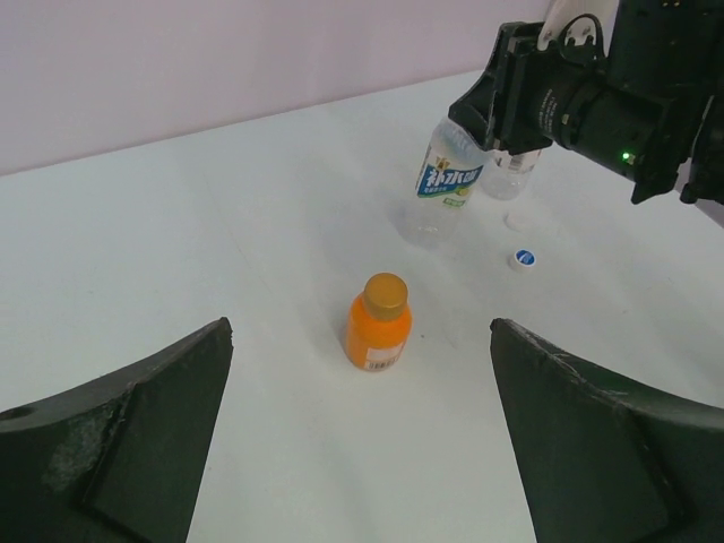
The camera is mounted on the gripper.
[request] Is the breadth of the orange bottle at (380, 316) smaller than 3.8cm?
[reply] no
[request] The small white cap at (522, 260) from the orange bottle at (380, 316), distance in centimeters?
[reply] About 26.3cm apart.
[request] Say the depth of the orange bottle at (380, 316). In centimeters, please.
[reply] Around 40.2cm.
